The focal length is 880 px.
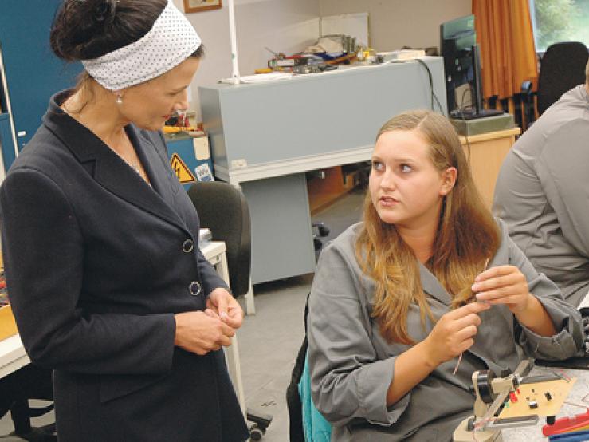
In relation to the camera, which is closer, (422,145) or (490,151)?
(422,145)

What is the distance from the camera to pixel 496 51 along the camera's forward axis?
21.7 feet

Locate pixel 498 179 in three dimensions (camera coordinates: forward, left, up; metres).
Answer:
(2.75, -0.63, 0.13)

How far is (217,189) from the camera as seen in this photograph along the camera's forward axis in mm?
3010

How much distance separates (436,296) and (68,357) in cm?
74

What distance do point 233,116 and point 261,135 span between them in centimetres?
18

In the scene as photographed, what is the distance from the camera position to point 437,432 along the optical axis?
5.60 feet

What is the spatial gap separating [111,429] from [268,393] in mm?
2022

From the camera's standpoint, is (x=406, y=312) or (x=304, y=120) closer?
(x=406, y=312)

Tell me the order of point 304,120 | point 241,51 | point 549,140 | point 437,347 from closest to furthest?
point 437,347
point 549,140
point 304,120
point 241,51

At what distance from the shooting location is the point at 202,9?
6.22 metres

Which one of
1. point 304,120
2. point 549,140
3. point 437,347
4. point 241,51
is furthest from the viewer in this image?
point 241,51

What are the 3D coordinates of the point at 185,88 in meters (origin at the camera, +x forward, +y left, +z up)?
(1.61, 0.20, 0.24)

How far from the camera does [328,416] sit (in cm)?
173

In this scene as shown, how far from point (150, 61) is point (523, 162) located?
145 cm

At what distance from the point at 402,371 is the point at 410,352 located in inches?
1.5

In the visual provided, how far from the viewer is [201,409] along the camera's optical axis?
1.73 meters

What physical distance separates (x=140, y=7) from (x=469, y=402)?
3.20ft

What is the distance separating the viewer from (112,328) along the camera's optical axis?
61.5 inches

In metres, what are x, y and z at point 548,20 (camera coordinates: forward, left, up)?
(6.93, -1.99, 1.57)

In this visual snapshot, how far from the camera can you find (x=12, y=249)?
145cm

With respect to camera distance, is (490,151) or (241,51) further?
(241,51)

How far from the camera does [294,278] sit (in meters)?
5.21
